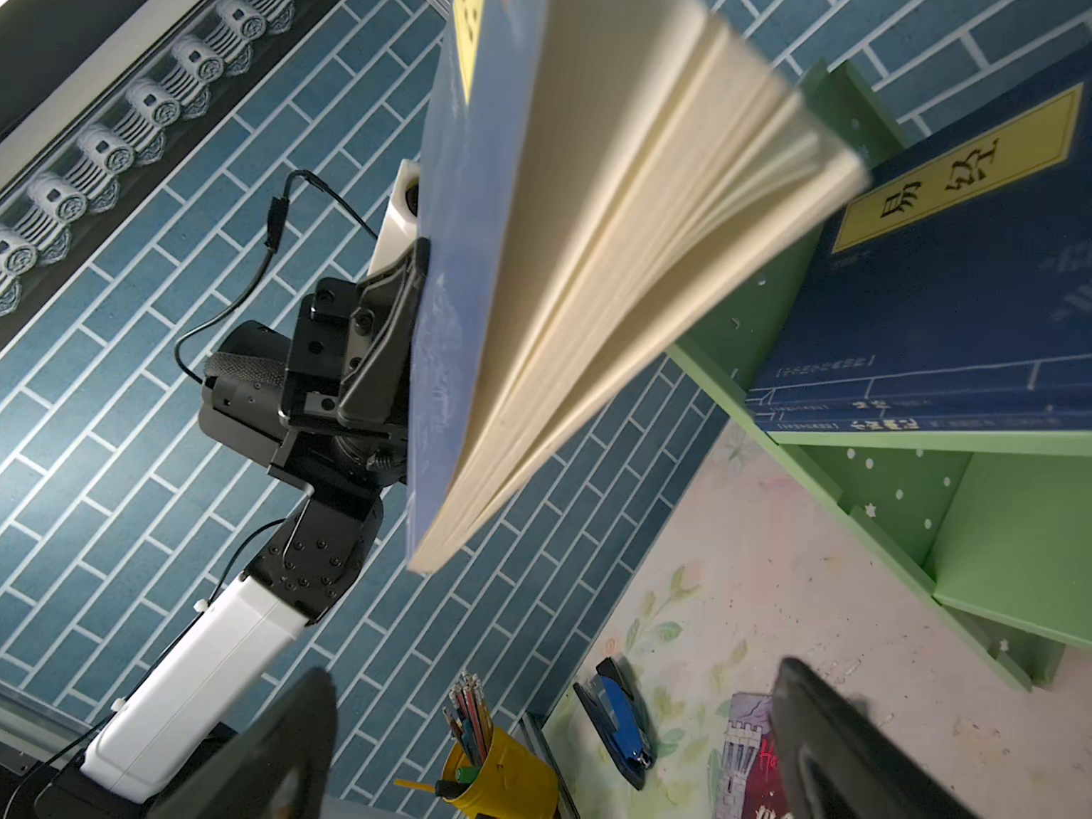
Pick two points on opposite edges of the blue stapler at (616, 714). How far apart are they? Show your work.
Actual size ≈ 12.8 cm
Opposite edges: (594, 674), (647, 770)
Size in the image = √((647 - 594)² + (770 - 674)²) = 110 px
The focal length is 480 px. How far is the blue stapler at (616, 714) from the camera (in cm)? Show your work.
Depth = focal length × actual size / size in the image = 480 × 12.8 / 110 = 55.9 cm
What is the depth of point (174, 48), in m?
0.618
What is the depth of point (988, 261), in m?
0.176
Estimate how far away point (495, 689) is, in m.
0.744
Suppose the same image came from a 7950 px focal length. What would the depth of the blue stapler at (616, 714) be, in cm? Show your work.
Depth = focal length × actual size / size in the image = 7950 × 12.8 / 110 = 925.1 cm
